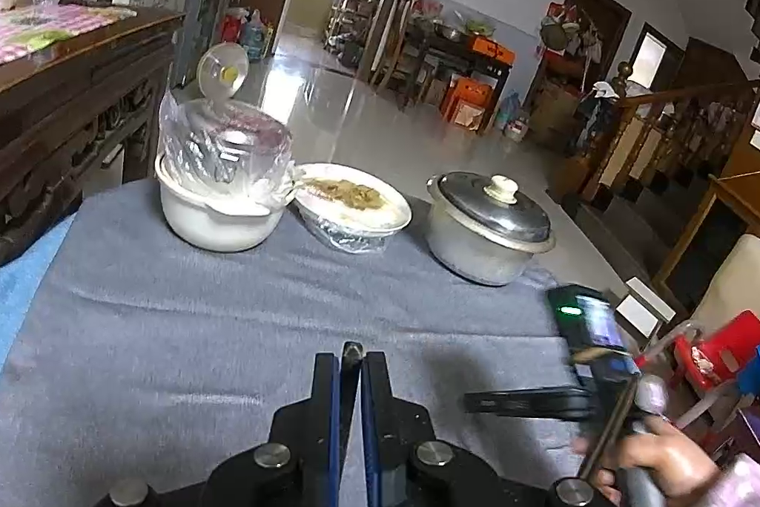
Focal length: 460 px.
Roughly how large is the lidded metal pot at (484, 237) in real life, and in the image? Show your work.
Real size ≈ 17.1 cm
Opposite edges: (488, 286), (492, 176)
Size in pixels = sqrt((492 - 488)^2 + (286 - 176)^2) = 110 px
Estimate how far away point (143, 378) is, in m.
0.366
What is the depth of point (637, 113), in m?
2.749
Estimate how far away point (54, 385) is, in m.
0.323
